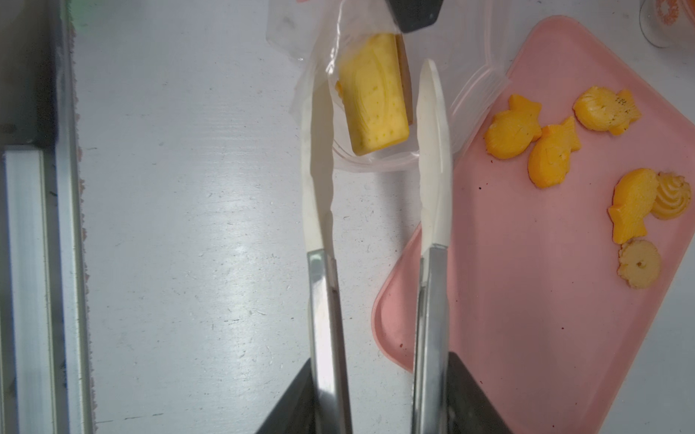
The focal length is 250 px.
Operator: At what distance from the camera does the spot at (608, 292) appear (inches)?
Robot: ~8.2 inches
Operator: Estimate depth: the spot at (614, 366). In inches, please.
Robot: ~8.0 inches
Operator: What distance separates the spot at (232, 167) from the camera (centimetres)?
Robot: ~20.4 centimetres
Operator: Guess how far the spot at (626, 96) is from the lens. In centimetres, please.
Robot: ~22.1 centimetres
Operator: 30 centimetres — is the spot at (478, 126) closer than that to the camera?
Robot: yes
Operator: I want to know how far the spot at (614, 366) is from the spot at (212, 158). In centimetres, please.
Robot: ~38.2 centimetres
